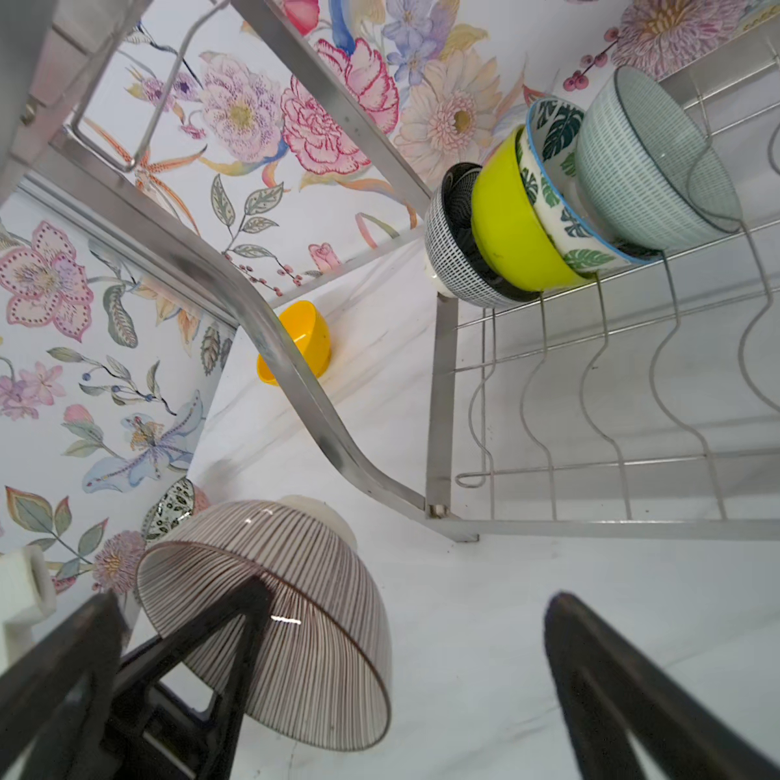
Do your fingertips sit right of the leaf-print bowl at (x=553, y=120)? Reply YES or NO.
NO
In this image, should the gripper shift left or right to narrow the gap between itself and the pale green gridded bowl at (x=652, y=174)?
right
